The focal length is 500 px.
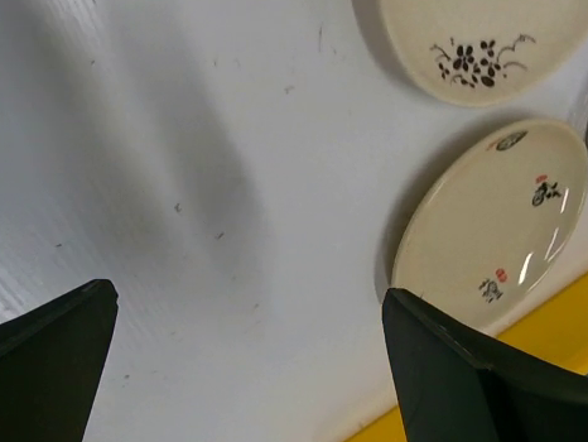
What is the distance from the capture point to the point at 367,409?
35.8 centimetres

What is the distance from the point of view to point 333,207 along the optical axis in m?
0.252

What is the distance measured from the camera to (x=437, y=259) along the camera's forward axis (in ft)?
1.013

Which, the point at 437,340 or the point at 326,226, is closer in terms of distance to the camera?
the point at 437,340

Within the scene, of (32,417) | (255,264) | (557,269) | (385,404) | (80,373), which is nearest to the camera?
(32,417)

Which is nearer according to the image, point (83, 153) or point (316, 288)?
point (83, 153)

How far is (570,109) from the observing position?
0.304 m

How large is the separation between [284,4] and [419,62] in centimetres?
6.8

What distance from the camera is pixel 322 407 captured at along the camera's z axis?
1.084 ft

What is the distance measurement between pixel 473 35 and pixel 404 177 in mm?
74

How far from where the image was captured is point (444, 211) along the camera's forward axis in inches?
11.34

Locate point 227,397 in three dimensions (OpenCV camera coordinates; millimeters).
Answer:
(-38, 102, 281)

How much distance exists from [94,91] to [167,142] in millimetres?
33

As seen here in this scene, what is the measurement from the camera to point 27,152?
171 millimetres

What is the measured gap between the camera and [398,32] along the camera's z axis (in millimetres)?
213

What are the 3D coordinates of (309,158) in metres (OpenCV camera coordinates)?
(0.007, -0.029, 0.231)

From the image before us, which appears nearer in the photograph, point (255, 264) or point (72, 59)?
point (72, 59)

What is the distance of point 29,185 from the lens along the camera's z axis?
0.578 feet

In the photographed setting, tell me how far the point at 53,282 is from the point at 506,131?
233 millimetres

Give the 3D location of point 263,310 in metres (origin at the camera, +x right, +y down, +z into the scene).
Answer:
(-0.017, 0.047, 0.262)

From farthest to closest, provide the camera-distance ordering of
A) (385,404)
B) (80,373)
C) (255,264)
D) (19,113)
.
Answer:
(385,404) > (255,264) > (19,113) > (80,373)

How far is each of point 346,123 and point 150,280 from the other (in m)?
0.115

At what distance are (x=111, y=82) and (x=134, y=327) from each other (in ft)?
0.371
